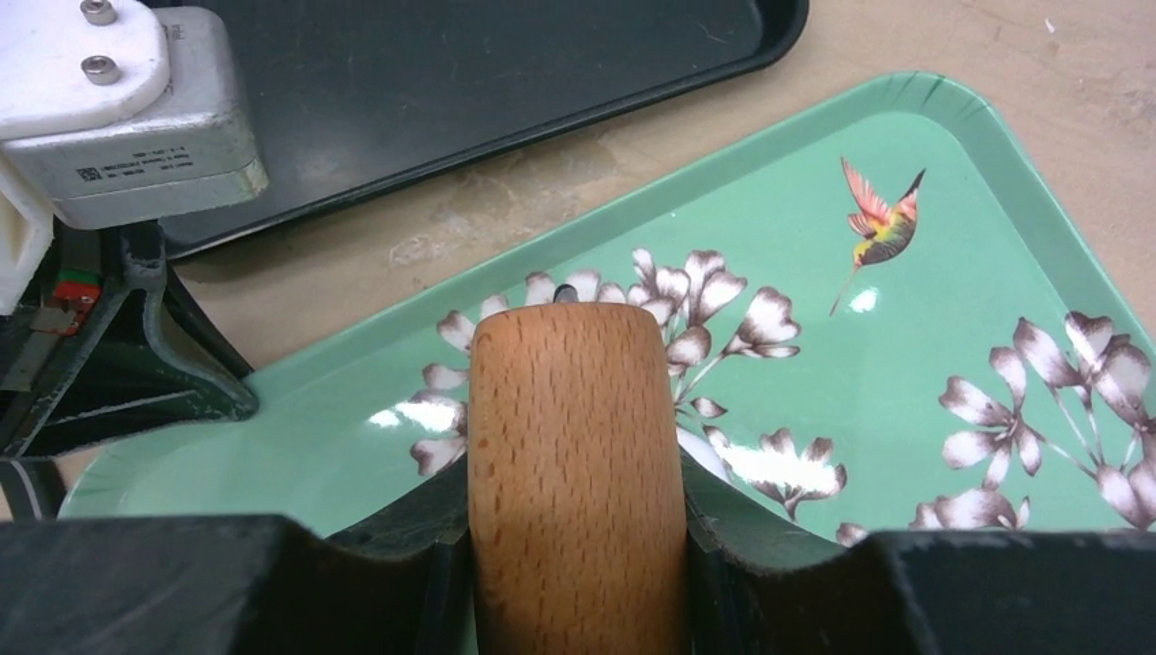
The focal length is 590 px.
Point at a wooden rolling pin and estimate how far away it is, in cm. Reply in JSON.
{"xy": [575, 474], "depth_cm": 7.3}
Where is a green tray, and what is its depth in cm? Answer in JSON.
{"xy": [840, 416], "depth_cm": 26.3}
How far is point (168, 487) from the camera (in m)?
0.260
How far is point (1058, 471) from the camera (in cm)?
25.8
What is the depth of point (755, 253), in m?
0.276
